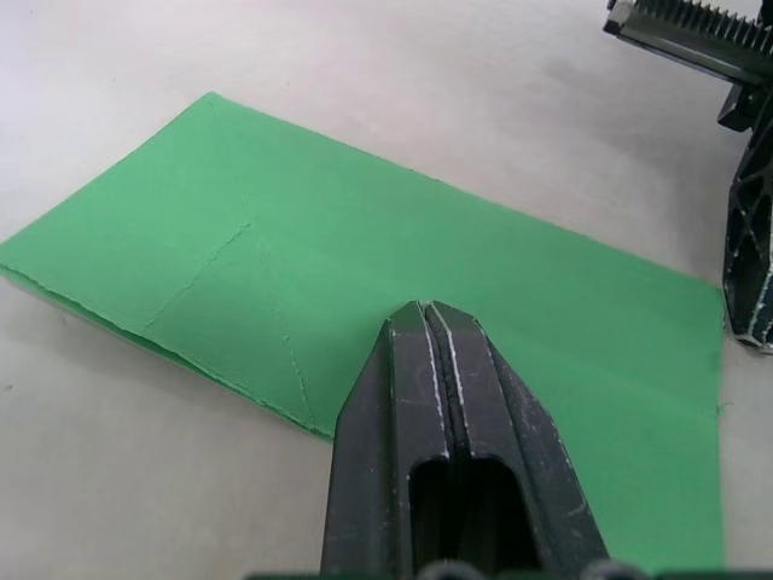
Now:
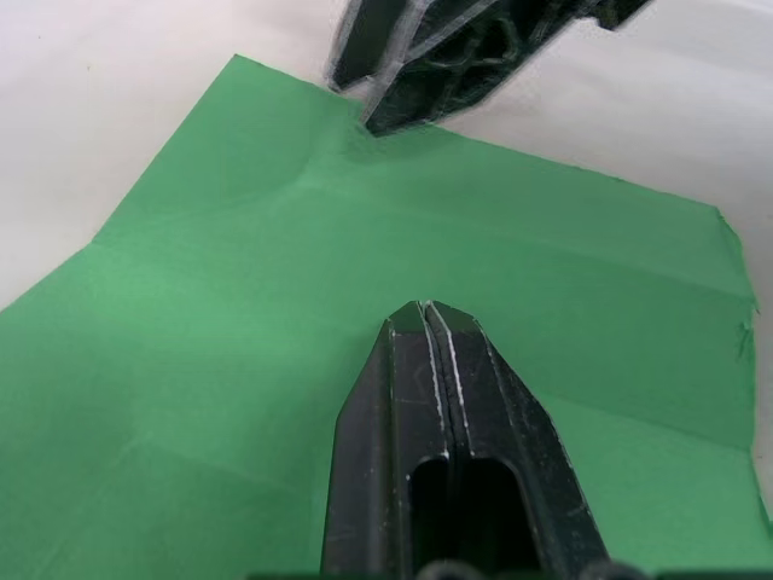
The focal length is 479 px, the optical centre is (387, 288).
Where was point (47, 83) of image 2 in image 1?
out of view
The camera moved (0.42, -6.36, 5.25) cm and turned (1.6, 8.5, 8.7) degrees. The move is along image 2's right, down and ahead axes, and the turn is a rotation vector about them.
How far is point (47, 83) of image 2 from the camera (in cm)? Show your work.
Same point in image 1: out of view, so can't triangulate
Depth by eye: about 13.4 cm
